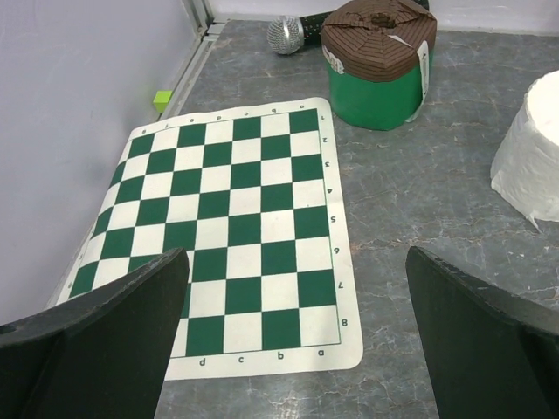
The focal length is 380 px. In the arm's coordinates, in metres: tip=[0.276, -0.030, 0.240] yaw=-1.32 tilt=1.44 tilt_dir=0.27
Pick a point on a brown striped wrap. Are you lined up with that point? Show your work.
Brown striped wrap: pixel (376, 58)
Where the gripper would land if lowered straight down: (324, 363)
Gap right in the picture ≈ 0.066 m
Gap up in the picture ≈ 0.263 m
Picture right, in the arm's axes = (cos(yaw), sin(yaw)) = (cos(-1.32), sin(-1.32)) = (0.248, -0.969)
Picture up, in the arm's axes = (-sin(yaw), cos(yaw)) = (0.969, 0.248)
Move = gap right · picture right + gap up · picture up = 0.066 · (0.248, -0.969) + 0.263 · (0.969, 0.248) = (0.271, 0.001) m
New position = tip + move = (0.276, -0.030) + (0.271, 0.001) = (0.547, -0.029) m
Distance to move = √(0.271² + 0.001²) = 0.271 m
Lined up (within 0.02 m)? 0.271 ≥ 0.02, so no
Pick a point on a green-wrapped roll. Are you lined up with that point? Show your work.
Green-wrapped roll: pixel (379, 32)
Where the gripper would land if lowered straight down: (324, 363)
Gap right in the picture ≈ 0.073 m
Gap up in the picture ≈ 0.300 m
Picture right, in the arm's axes = (cos(yaw), sin(yaw)) = (cos(-1.32), sin(-1.32)) = (0.248, -0.969)
Picture up, in the arm's axes = (-sin(yaw), cos(yaw)) = (0.969, 0.248)
Move = gap right · picture right + gap up · picture up = 0.073 · (0.248, -0.969) + 0.300 · (0.969, 0.248) = (0.309, 0.004) m
New position = tip + move = (0.276, -0.030) + (0.309, 0.004) = (0.585, -0.026) m
Distance to move = √(0.309² + 0.004²) = 0.309 m
Lined up (within 0.02 m)? 0.309 ≥ 0.02, so no
